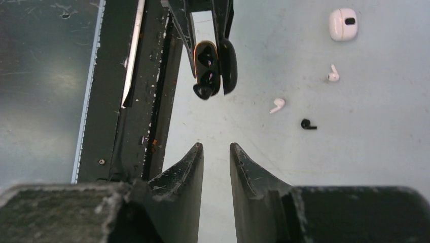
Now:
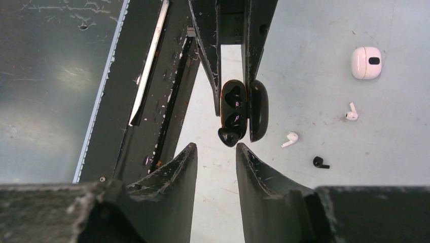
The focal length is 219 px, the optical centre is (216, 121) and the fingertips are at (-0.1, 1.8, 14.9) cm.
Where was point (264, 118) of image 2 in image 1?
[234, 73]
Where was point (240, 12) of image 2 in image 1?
out of view
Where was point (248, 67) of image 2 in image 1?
[216, 27]
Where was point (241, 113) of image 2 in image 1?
[213, 70]
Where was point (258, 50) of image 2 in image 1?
[223, 10]
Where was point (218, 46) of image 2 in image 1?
[186, 10]
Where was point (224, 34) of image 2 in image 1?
[195, 1]
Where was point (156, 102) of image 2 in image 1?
[146, 82]
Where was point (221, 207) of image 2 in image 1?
[218, 177]
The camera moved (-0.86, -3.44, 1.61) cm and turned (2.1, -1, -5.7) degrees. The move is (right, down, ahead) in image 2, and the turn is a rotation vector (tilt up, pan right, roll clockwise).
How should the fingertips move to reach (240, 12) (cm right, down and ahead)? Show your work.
Match in image 1: out of view, so can't triangulate
Estimated depth ≈ 18.5 cm
Right of the camera = (x − centre x) × depth / focal length = (240 − 216) × 18.5 / 219 = 2.0 cm
Down from the camera = (y − centre y) × depth / focal length = (12 − 121) × 18.5 / 219 = -9.2 cm
From the fingertips = (right, down, depth) − fingertips = (2.0, -9.2, 18.5) − (-0.1, 1.8, 14.9) = (2.1, -11.0, 3.6) cm
Between the fingers? no
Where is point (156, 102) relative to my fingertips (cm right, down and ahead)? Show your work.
Match in image 1: (146, 82)
Lens distortion: small
Without the rotation = (146, 82) rotated by (-2.1, 1, 5.7) degrees = (154, 84)
Parallax in y = 84 − 102 = -18 px
Pixels from centre = 84 − 121 = -37 px
Depth = (focal length × move down − pixels from centre × move ahead) / parallax = (219 × (-3.44) − (-37) × 1.61) / (-18) = (-753.36 − (-59.57)) / (-18) = -693.79 / (-18) = 38.5 cm
Right of the camera = (x − centre x) × depth / focal length = (156 − 216) × 38.5 / 219 = -10.5 cm
Down from the camera = (y − centre y) × depth / focal length = (102 − 121) × 38.5 / 219 = -3.3 cm
From the fingertips = (right, down, depth) − fingertips = (-10.5, -3.3, 38.5) − (-0.1, 1.8, 14.9) = (-10.4, -5.1, 23.6) cm
Between the fingers? no
